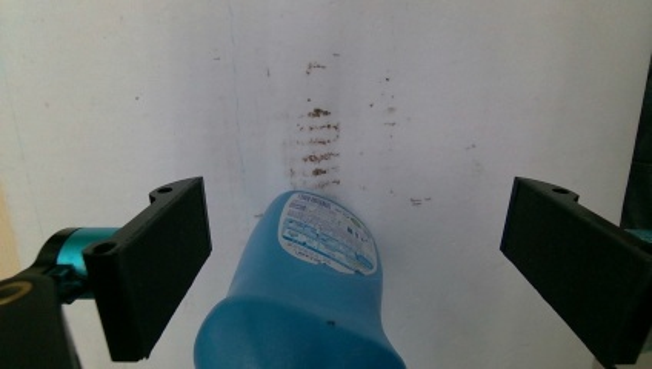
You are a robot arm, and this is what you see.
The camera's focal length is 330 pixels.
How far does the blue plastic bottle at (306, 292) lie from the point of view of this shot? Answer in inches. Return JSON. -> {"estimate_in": 5.0}
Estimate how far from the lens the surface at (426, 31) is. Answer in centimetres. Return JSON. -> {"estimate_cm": 23.6}
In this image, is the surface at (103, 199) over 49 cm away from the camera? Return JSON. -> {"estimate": false}
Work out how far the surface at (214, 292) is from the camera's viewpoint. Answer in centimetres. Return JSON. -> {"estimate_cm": 28.9}
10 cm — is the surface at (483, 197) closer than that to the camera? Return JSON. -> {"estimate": false}
